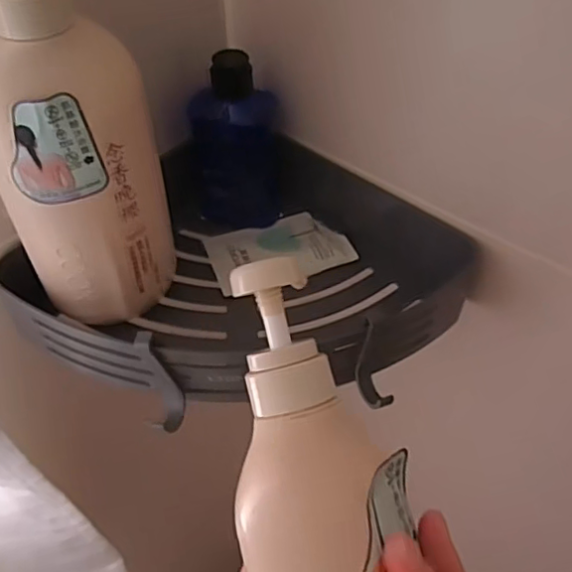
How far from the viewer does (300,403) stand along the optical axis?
9.71 inches

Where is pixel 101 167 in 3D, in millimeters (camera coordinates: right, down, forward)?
(-88, -57, 279)

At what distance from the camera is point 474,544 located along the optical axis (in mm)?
680

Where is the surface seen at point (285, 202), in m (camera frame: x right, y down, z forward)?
(0.000, -0.067, 0.469)

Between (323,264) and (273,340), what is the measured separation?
0.176m

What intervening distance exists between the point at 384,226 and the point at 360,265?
32 millimetres

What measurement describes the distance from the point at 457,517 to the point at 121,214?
55.9 cm

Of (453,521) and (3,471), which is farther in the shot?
(453,521)

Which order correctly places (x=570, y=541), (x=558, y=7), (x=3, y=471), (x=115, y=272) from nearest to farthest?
(x=115, y=272) → (x=3, y=471) → (x=558, y=7) → (x=570, y=541)

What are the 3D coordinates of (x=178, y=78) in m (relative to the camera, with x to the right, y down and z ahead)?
(-0.073, -0.141, 0.393)

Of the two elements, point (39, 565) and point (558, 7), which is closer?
point (558, 7)

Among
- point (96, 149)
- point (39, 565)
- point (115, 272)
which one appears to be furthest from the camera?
point (39, 565)

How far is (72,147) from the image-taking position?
0.264 m

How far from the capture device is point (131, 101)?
286mm

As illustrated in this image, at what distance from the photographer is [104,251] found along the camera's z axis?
320mm

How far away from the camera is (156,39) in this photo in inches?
14.72

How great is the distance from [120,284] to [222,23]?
19.5 centimetres

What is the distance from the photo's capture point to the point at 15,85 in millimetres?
248

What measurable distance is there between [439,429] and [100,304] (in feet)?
1.529

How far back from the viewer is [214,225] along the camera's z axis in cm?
44.3

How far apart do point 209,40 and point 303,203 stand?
0.453 feet

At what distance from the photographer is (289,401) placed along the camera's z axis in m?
0.246

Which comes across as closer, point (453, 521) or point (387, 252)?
point (387, 252)
